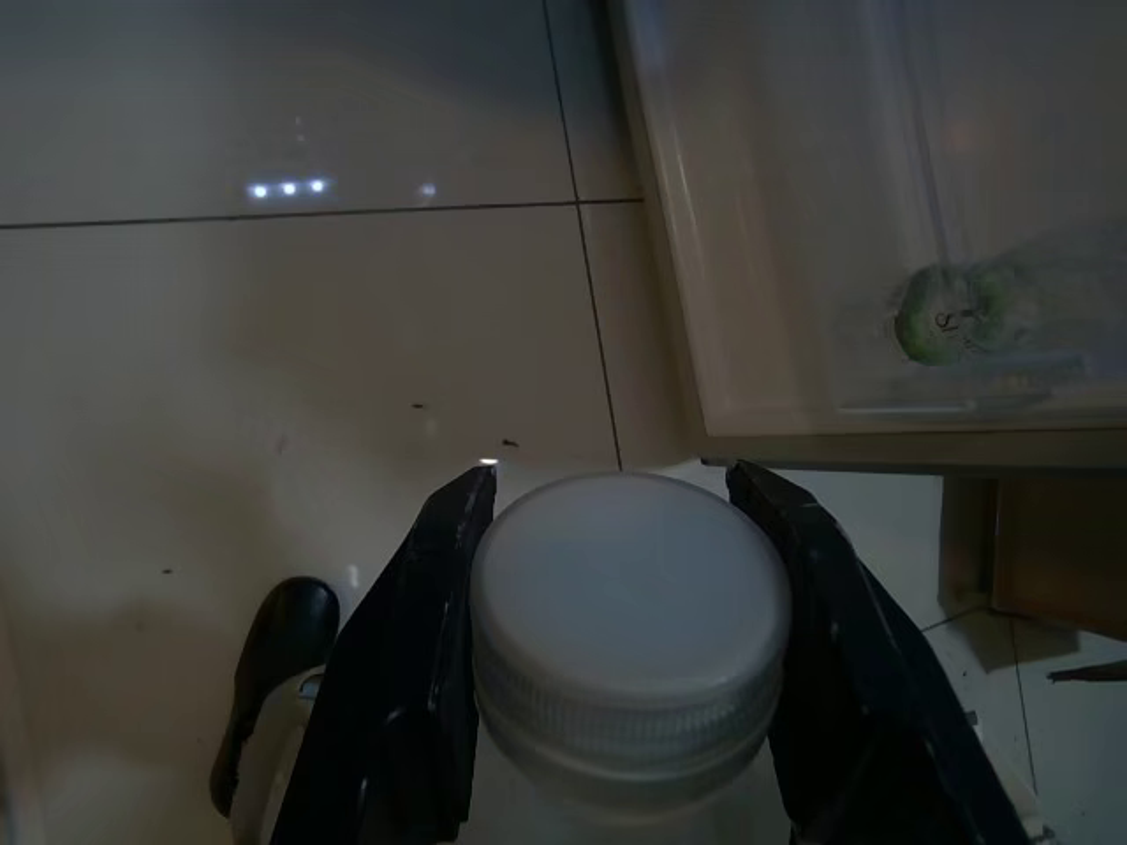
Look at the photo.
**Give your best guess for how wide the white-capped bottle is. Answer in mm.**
32

